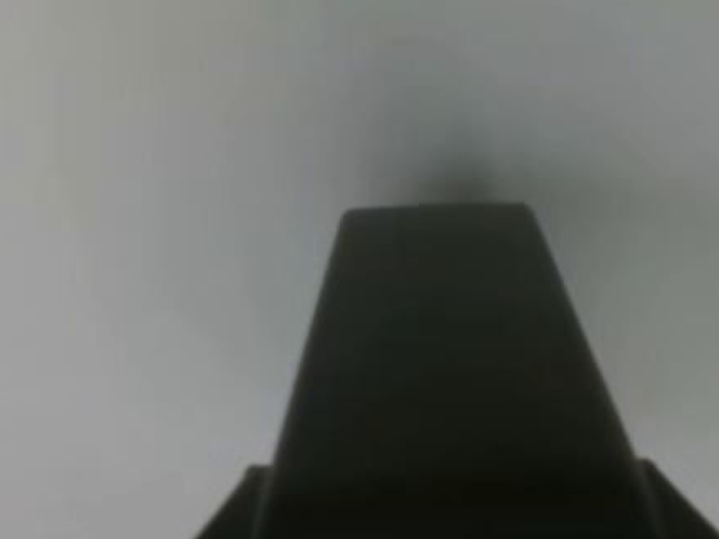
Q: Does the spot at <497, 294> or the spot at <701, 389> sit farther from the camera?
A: The spot at <701, 389>
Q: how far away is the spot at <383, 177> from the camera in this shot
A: 201 mm
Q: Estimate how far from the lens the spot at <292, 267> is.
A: 205 mm
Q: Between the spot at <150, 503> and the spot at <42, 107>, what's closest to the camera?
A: The spot at <42, 107>
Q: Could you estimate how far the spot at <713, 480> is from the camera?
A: 230 mm
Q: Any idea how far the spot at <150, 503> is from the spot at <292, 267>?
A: 62 mm
